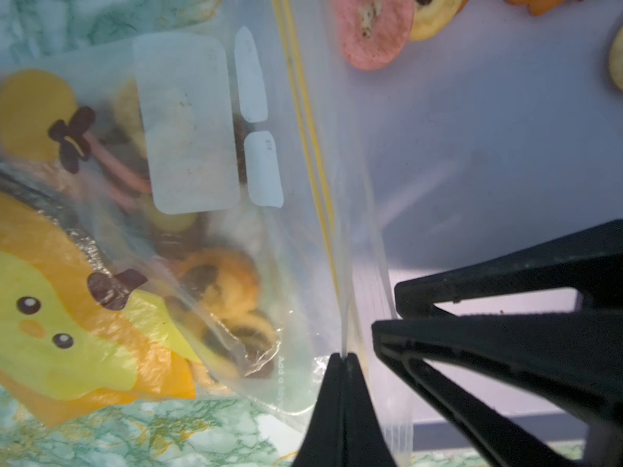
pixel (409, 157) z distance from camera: 11 centimeters
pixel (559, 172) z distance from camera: 10 centimeters
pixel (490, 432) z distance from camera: 8 centimeters
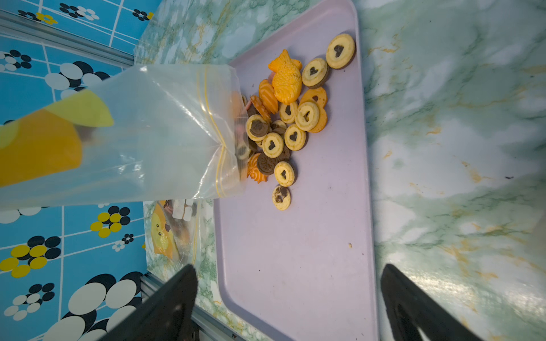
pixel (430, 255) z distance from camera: 16 centimeters
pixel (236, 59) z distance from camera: 29 centimeters
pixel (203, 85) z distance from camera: 19 centimeters
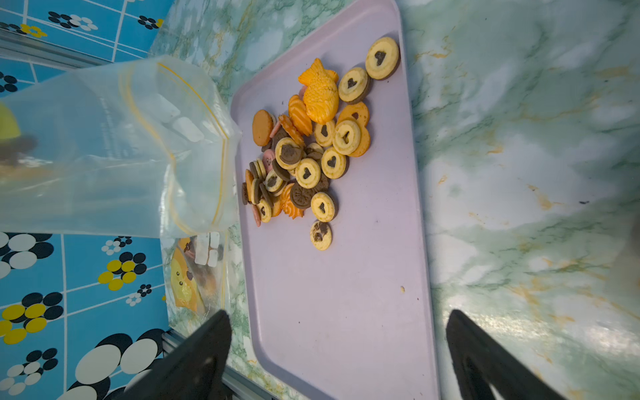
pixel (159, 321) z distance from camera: 66 centimeters
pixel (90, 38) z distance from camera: 54 centimeters
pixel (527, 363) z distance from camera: 15 centimeters
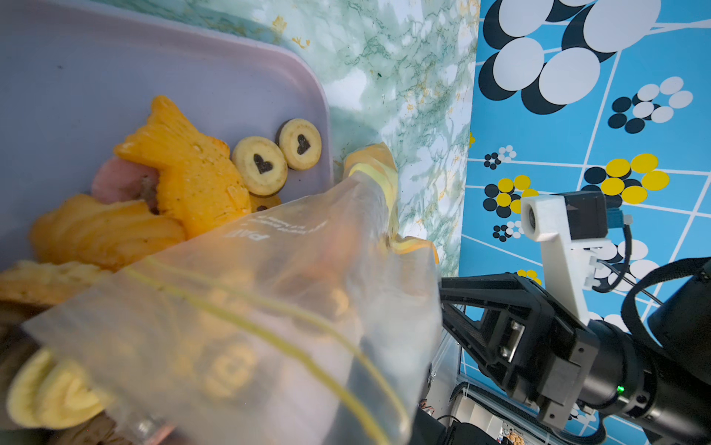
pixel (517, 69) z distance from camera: 44 centimeters
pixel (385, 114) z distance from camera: 25 centimeters
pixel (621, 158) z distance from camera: 40 centimeters
